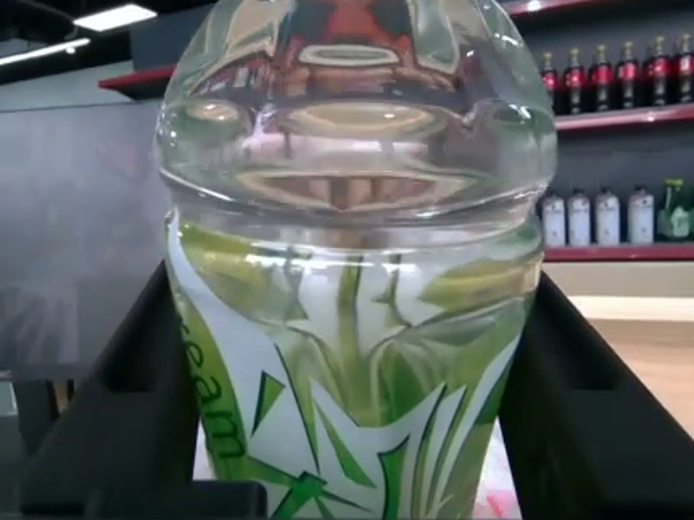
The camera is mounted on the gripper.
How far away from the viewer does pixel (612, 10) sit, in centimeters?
about 172.4 centimeters
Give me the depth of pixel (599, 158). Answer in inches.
about 71.2 inches
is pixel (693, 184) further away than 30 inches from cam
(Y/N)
Y
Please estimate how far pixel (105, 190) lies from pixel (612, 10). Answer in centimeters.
about 176.4 centimeters
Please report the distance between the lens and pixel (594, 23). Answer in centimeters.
about 176.6 centimeters
